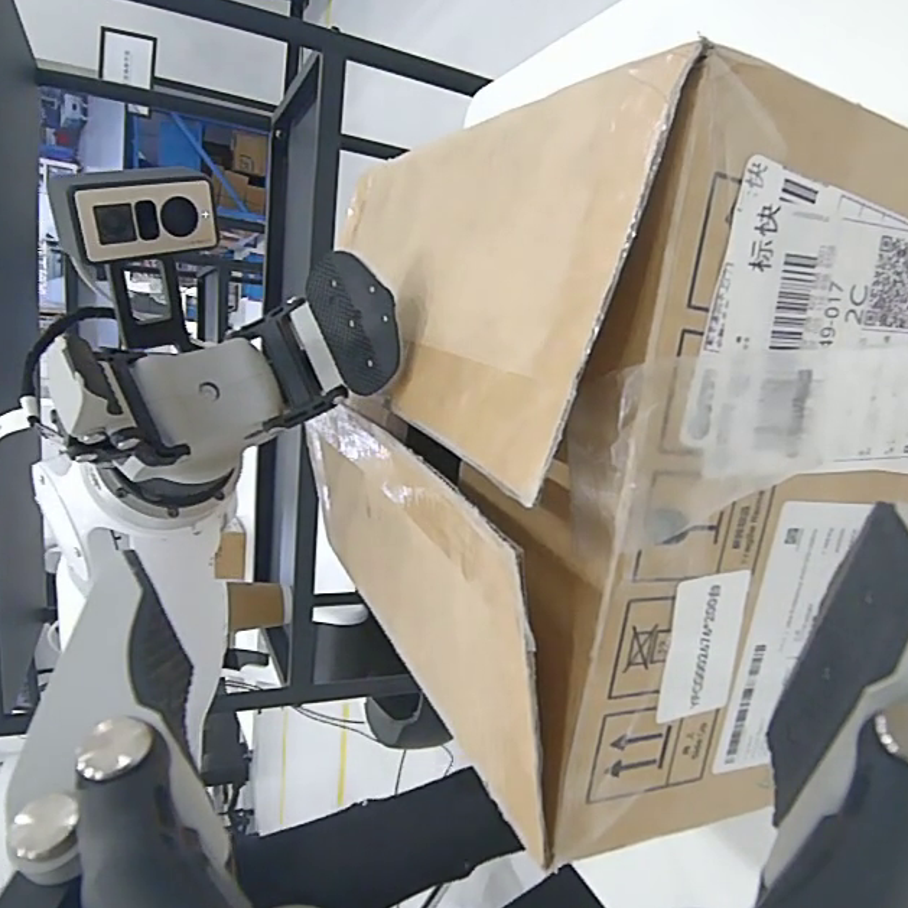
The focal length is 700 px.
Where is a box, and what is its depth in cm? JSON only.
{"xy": [586, 263], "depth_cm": 18.7}
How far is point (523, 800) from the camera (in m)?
0.221
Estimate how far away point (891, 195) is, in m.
0.205
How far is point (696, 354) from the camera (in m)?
0.191
